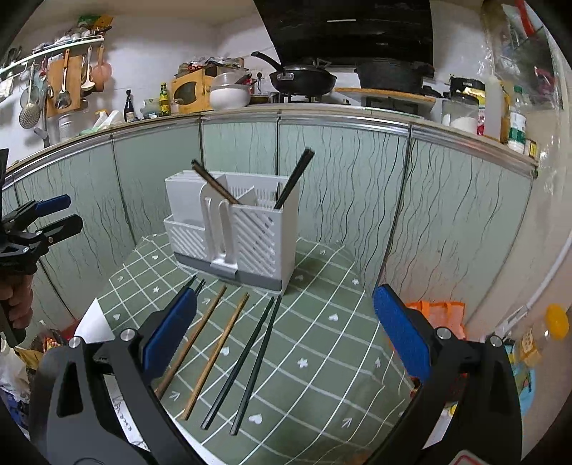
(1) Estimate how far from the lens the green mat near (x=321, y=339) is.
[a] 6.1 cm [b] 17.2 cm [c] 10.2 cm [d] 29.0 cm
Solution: d
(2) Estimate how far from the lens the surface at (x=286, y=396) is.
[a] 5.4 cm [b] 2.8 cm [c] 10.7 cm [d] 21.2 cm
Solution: d
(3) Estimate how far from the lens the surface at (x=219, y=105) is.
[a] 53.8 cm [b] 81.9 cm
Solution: b
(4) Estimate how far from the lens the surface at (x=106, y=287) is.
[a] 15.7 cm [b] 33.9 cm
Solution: b
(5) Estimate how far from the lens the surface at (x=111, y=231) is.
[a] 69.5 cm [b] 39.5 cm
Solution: a
